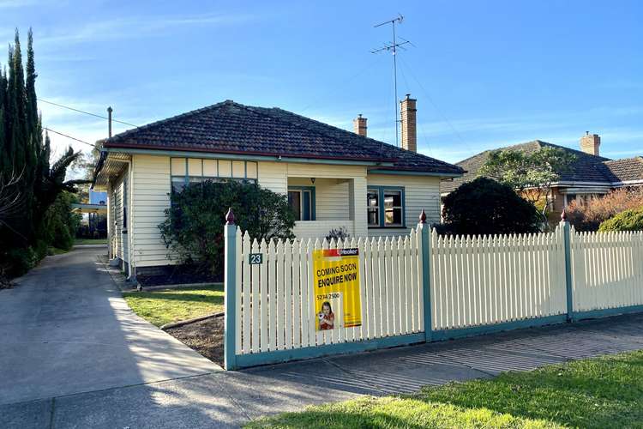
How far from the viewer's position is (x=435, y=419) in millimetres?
4094

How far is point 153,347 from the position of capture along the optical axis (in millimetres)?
6574

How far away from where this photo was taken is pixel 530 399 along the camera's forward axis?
4.57m

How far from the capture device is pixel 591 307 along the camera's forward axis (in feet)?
28.1

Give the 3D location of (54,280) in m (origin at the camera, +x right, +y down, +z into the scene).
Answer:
(-8.10, 1.99, 14.26)

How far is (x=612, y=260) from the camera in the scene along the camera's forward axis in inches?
350

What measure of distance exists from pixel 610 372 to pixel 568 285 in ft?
10.1

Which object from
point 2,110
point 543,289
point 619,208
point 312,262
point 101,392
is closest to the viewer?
point 101,392

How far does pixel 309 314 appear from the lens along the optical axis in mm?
5938

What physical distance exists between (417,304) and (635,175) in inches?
1016

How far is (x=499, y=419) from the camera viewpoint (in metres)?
4.08

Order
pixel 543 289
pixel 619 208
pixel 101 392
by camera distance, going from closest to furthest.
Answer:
pixel 101 392, pixel 543 289, pixel 619 208

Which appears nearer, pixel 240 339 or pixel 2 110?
pixel 240 339

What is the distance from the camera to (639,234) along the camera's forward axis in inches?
368

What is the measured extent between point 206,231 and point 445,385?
362 inches

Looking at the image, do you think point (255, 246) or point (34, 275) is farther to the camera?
point (34, 275)

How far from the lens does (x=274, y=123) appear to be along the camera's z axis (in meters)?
17.5

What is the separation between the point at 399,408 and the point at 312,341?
6.07ft

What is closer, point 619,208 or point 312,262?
point 312,262

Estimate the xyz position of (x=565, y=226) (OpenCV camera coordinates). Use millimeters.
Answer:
(4315, 205, 8320)

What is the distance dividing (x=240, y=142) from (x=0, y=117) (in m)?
7.23

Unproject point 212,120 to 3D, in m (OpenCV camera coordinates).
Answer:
(-3.71, -3.19, 15.98)

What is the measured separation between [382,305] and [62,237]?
28651 millimetres
